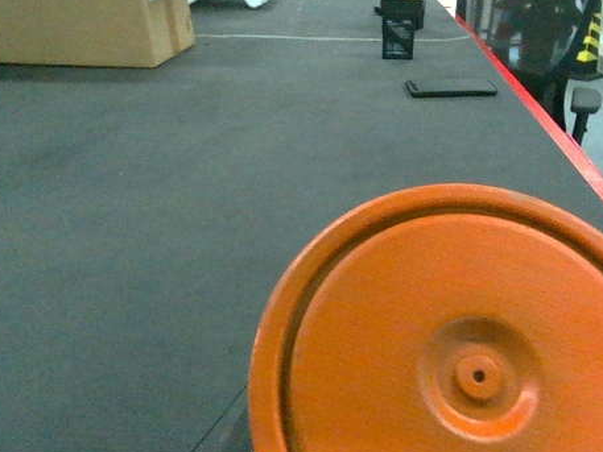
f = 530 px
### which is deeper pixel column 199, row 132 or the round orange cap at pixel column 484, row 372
Pixel column 199, row 132.

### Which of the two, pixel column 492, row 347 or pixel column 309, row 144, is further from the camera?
Pixel column 309, row 144.

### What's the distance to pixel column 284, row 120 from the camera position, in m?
About 0.897 m.

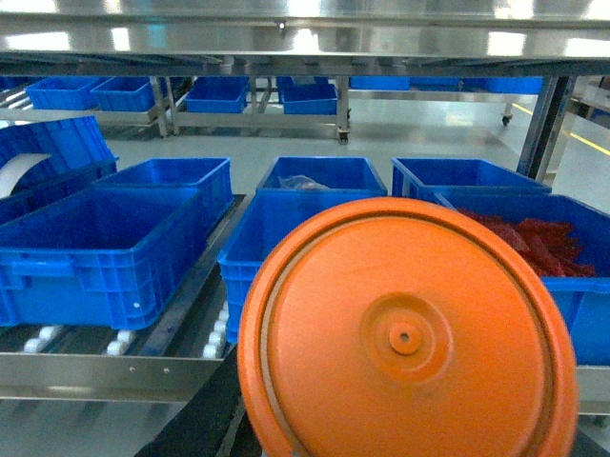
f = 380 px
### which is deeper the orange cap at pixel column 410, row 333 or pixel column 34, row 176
Pixel column 34, row 176.

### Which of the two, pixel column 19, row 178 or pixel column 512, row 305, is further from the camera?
Pixel column 19, row 178.

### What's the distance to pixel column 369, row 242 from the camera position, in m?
About 0.069 m.

